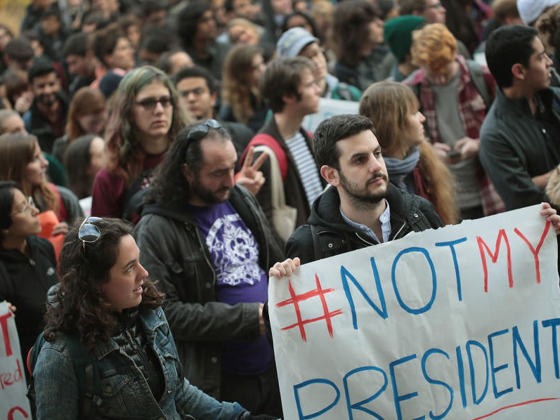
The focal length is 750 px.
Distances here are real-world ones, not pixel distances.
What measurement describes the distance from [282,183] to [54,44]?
9.91 m

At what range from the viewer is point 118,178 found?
480 centimetres

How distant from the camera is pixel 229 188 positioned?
388 centimetres

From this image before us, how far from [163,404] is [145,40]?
309 inches

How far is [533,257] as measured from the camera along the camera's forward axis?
11.0 ft

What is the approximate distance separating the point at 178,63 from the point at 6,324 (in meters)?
4.58

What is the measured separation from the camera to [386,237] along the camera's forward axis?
3.32 meters

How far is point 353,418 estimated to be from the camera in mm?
3080

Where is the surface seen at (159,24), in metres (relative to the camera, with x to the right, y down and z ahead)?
(-2.01, -3.09, 12.58)

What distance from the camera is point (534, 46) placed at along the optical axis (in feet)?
15.0

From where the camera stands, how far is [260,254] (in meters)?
4.08

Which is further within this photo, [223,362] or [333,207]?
[223,362]

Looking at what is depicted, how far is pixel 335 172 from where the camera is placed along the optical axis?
335 centimetres

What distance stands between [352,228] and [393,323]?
1.45ft

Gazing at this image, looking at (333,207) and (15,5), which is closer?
(333,207)

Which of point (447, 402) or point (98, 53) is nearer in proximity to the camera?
point (447, 402)

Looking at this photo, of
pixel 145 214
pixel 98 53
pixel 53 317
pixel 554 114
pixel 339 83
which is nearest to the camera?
pixel 53 317

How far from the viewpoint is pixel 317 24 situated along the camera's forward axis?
1080cm

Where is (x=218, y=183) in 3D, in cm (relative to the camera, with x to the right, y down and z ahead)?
(-31, -13, 385)

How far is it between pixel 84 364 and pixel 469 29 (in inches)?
274

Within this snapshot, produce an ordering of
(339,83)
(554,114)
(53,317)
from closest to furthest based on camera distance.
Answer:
1. (53,317)
2. (554,114)
3. (339,83)

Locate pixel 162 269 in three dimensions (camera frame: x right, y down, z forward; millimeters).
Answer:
(-579, 293, 3732)

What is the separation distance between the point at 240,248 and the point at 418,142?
3.88ft
